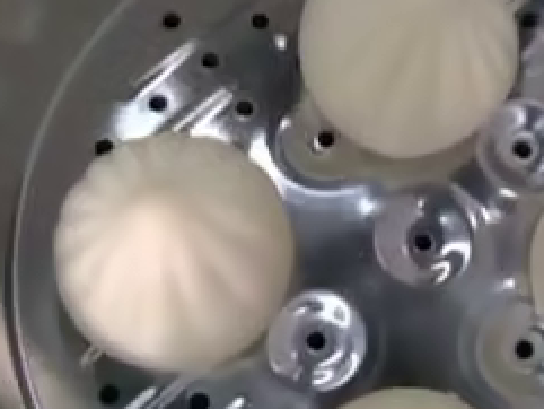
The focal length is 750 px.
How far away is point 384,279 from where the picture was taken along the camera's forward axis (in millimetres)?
258

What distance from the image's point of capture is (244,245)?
0.228 m

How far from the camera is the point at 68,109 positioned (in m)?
0.280

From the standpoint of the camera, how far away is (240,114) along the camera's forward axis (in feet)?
0.925

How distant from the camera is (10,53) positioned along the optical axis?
250mm

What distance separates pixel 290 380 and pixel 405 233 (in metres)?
0.065

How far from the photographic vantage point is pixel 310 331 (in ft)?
0.835

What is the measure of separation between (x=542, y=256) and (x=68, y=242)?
15.0 centimetres

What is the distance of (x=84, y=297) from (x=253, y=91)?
0.329 ft

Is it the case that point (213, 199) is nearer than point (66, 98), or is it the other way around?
point (213, 199)

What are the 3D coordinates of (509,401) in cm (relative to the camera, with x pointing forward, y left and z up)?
(24.1, -8.0, -6.6)

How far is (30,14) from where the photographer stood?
0.829ft

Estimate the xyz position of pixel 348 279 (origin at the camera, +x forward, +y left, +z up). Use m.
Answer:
(0.259, -0.027, -0.026)

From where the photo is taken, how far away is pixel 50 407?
247 mm

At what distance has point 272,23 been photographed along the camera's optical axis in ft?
0.957

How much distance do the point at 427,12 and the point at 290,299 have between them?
0.104 m

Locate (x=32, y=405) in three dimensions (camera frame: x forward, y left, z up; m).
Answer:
(0.244, 0.075, -0.064)

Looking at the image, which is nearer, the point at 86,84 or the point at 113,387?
the point at 113,387

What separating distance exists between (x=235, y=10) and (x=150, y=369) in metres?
0.136

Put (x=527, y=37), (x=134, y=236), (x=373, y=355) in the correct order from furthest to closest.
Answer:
(x=527, y=37) > (x=373, y=355) > (x=134, y=236)

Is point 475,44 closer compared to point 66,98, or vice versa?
point 475,44

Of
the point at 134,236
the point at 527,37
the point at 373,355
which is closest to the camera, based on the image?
the point at 134,236

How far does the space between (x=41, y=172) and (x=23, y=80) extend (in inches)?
1.21
